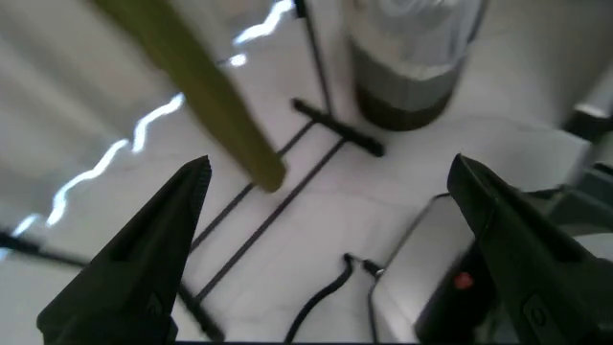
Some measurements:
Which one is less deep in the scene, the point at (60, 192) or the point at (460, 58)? point at (460, 58)
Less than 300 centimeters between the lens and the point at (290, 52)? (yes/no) yes
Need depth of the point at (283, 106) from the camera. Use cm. 117.8
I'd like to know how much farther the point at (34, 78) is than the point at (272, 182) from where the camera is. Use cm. 34.1
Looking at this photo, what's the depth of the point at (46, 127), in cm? 105.4
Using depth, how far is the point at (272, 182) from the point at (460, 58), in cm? 52.1
